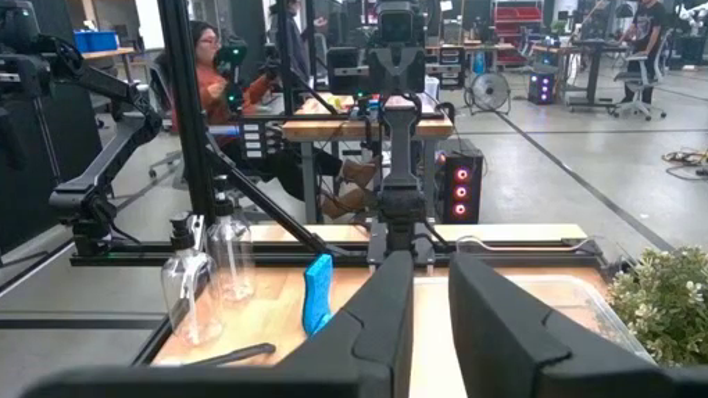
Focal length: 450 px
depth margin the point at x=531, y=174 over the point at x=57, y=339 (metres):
1.13
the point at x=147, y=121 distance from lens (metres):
0.74
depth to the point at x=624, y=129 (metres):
3.81
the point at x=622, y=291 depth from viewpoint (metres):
0.43
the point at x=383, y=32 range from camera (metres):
0.57
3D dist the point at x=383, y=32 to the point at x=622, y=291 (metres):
0.40
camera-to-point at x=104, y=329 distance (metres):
1.90
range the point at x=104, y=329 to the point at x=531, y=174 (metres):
2.59
